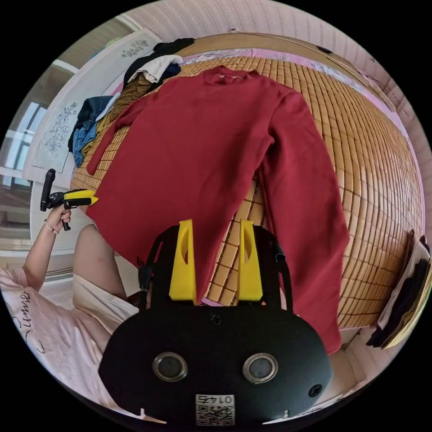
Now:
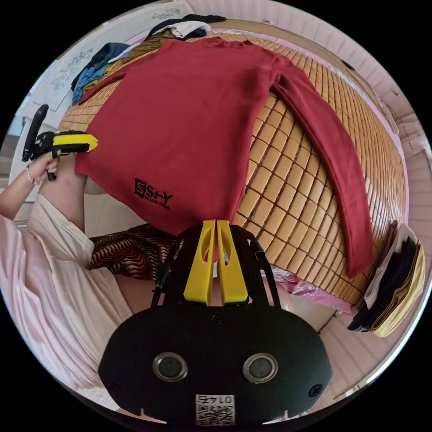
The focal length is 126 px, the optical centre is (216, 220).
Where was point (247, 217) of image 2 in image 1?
hidden
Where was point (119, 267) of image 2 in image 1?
hidden
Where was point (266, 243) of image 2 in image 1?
hidden
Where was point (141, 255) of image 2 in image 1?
hidden
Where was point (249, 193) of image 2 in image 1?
hidden
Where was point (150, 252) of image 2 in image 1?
hidden
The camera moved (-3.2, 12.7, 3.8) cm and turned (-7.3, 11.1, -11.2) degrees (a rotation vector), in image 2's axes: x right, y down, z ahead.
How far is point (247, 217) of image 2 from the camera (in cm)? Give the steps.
Same point in image 1: hidden, so can't triangulate
Estimated depth ≈ 17.7 cm
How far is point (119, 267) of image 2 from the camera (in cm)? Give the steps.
Same point in image 1: hidden, so can't triangulate
Estimated depth ≈ 24.0 cm
